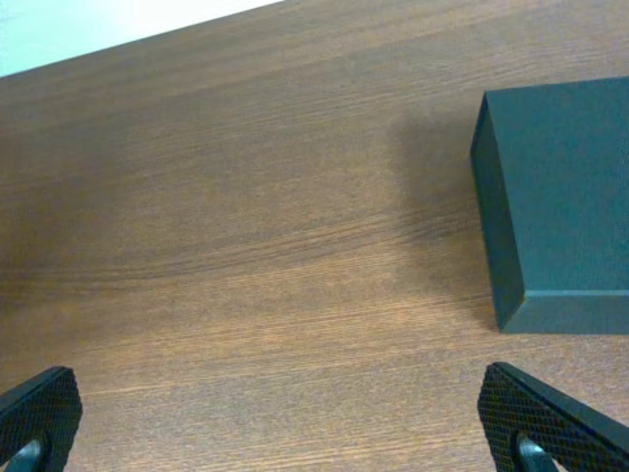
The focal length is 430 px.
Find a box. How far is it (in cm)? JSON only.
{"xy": [586, 148], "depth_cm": 30.6}
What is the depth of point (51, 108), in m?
0.62
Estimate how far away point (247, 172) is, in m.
0.48
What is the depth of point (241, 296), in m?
0.40
